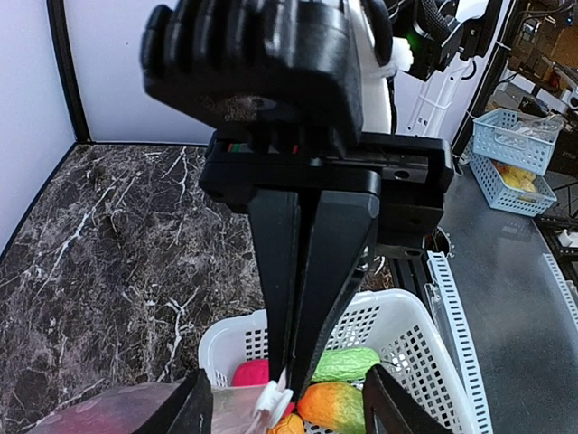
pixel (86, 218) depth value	501 millimeters
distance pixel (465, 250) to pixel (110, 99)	876 millimeters
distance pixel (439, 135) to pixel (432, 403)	657 millimeters
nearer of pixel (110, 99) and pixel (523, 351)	pixel (523, 351)
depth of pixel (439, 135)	723 millimeters
